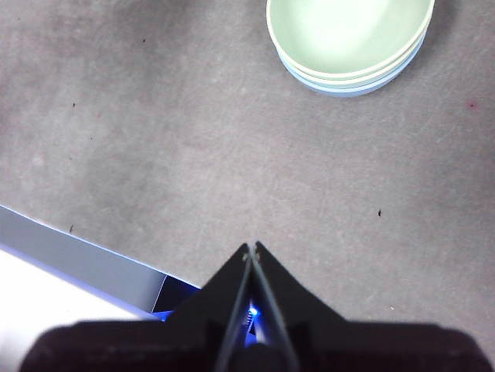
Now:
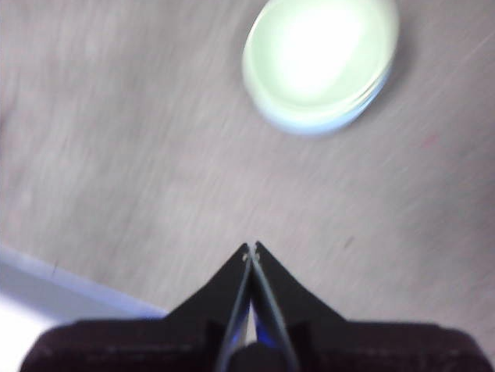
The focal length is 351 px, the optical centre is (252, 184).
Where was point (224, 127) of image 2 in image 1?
[244, 88]
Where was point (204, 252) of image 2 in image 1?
[224, 220]
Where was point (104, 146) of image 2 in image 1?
[116, 107]
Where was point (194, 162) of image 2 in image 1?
[212, 125]
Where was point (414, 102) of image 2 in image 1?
[457, 61]
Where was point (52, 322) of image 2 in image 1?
[68, 288]
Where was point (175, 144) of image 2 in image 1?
[191, 106]
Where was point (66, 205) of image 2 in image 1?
[79, 169]
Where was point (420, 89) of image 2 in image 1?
[464, 47]
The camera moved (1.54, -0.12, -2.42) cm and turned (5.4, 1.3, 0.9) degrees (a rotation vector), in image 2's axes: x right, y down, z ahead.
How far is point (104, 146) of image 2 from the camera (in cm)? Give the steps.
In image 1: (116, 107)
Lens distortion: small
Without the rotation = (116, 107) rotated by (-5.4, -1.3, -0.9) degrees = (108, 143)
Shift in x = 108 - 104 = 4 px, too small to triangulate
Estimated depth ≈ 46.6 cm
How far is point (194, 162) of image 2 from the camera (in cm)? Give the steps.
In image 1: (212, 125)
Lens distortion: small
Without the rotation = (212, 125) rotated by (-5.4, -1.3, -0.9) degrees = (204, 159)
Shift in x = 204 - 194 = 10 px
Pixels from centre = 204 - 252 = -48 px
Depth = (focal length * move right - pixels from centre * move ahead) / shift = (351 * 1.54 - (-48) * (-2.42)) / 10 = (540.54 - 116.16) / 10 = 424.38 / 10 = 42.4 cm
